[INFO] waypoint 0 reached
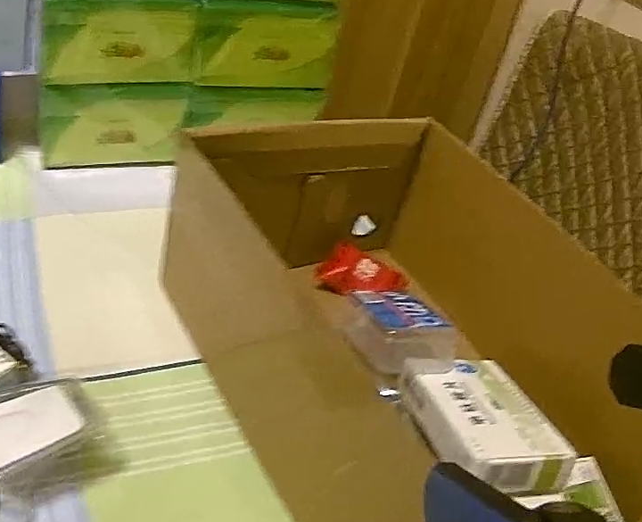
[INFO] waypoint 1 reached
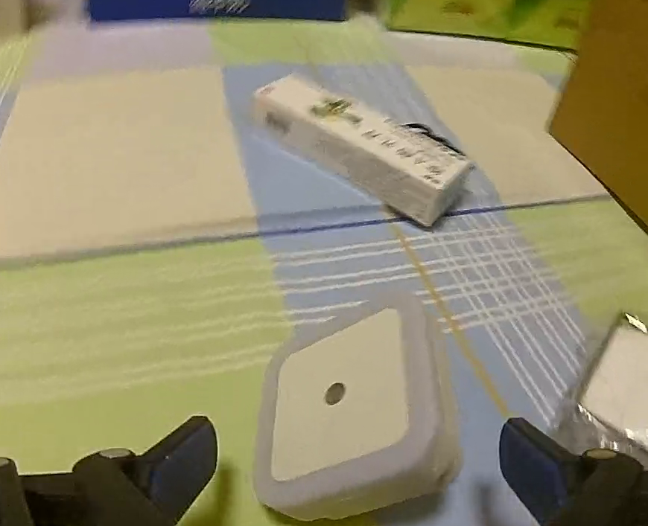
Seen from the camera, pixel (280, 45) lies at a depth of 0.418 m.
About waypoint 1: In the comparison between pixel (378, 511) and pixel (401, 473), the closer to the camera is pixel (401, 473).
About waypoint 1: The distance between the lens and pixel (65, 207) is 0.260 m.
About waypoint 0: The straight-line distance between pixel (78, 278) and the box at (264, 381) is 0.189 m.
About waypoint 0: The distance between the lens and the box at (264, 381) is 0.352 m.
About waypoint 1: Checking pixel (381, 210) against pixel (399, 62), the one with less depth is pixel (381, 210).
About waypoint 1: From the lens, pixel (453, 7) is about 0.470 m away.
